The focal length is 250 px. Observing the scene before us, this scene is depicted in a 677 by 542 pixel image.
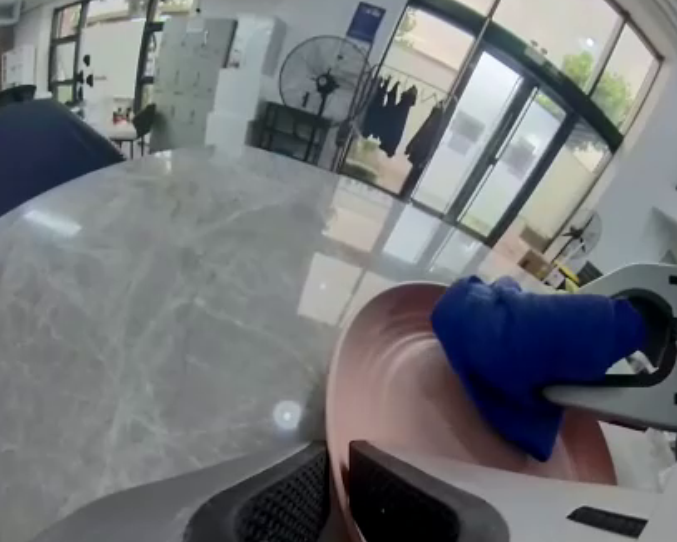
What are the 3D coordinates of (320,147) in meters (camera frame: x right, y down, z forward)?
(-0.210, -1.474, 2.920)

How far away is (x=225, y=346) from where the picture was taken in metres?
0.132

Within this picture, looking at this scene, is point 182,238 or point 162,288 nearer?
point 162,288

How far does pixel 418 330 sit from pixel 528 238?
3.943 meters

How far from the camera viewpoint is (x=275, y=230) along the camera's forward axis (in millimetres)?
254

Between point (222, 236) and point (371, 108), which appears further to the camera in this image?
point (371, 108)

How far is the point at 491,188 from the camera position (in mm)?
3316

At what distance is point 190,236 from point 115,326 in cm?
10.6

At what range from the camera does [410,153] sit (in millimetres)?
2910

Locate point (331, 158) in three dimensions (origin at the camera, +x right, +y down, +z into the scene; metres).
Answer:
(-0.077, -1.355, 2.990)

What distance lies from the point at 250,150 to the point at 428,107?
3040 mm

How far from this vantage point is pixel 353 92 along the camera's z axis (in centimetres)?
258.7

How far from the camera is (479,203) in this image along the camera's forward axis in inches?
136.06

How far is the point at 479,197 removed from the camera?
134.23 inches

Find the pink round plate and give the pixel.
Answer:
[413, 383]

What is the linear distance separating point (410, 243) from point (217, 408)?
1.046 feet

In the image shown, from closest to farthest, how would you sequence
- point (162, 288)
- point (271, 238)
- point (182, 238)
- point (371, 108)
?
point (162, 288) → point (182, 238) → point (271, 238) → point (371, 108)

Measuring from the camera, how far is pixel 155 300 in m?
0.139
